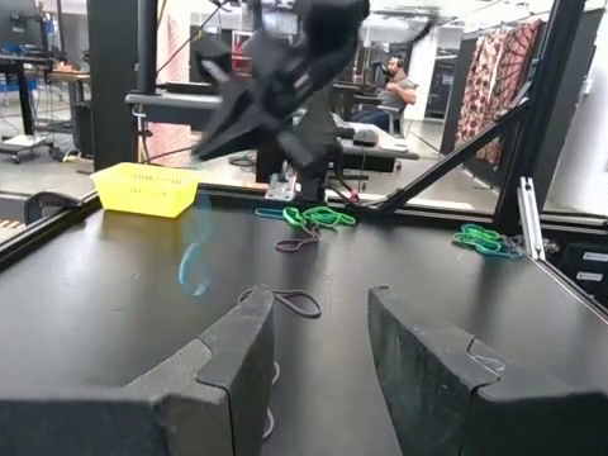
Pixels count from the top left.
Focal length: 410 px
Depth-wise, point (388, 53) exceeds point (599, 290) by 9 feet.
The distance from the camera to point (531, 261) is 2 feet.
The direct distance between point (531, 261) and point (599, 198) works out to 11 feet.
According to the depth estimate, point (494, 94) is 11 feet from the camera.
